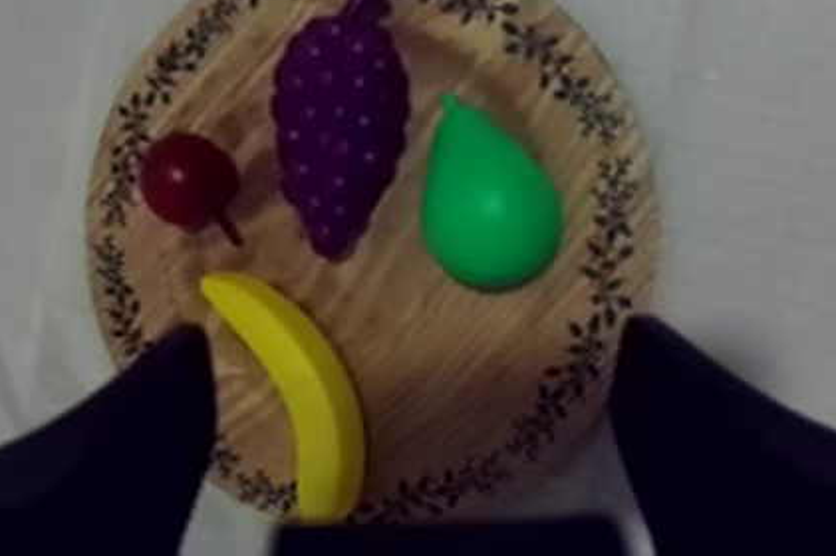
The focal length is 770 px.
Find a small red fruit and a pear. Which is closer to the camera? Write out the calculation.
Small red fruit: pixel (189, 171), depth ≈ 39.9 cm
Pear: pixel (489, 193), depth ≈ 33.3 cm
Comparison: 33.3 < 39.9
Closer: pear
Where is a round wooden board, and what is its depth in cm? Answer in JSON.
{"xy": [481, 368], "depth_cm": 38.6}
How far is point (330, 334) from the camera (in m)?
0.411
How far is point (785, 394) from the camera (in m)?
0.345
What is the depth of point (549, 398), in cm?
36.8
